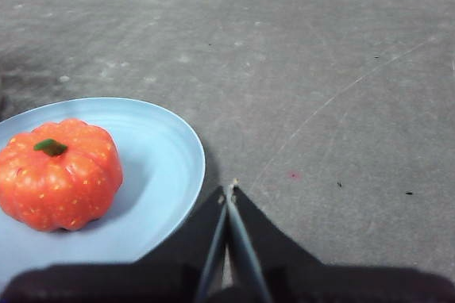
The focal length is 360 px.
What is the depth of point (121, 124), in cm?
34.1
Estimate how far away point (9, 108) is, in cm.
37.7
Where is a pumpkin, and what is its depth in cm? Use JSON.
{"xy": [57, 174], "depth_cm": 22.5}
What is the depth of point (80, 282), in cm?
5.3
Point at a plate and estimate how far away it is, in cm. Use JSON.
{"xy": [161, 162], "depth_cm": 30.7}
